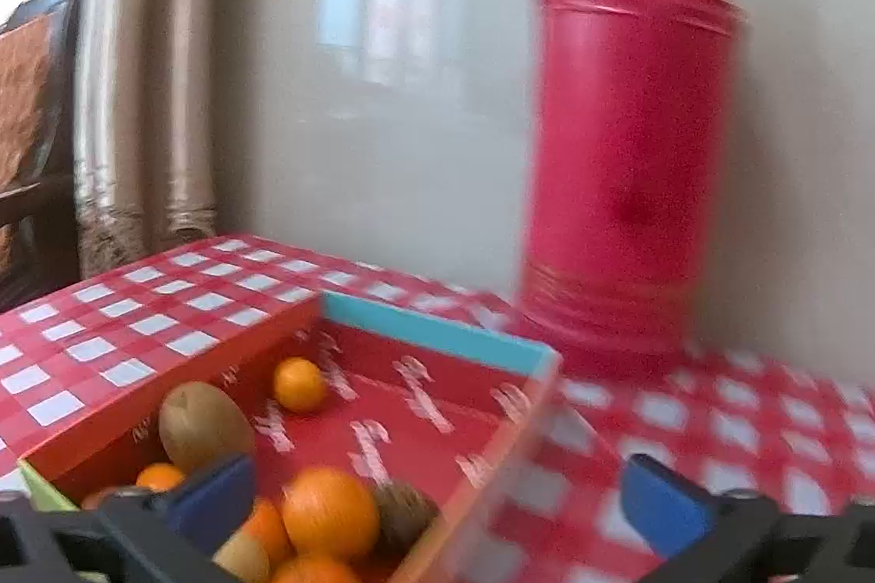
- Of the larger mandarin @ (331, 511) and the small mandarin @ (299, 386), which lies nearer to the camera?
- Going with the larger mandarin.
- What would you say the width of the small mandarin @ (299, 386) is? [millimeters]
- Close to 34 millimeters.
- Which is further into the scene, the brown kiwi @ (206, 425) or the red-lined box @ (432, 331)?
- The red-lined box is the more distant one.
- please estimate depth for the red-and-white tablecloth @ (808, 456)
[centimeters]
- It's roughly 33 centimeters from the lens.
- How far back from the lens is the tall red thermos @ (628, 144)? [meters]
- Close to 0.34 meters.
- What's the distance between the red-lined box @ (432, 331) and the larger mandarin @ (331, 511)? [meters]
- About 0.17 meters apart.
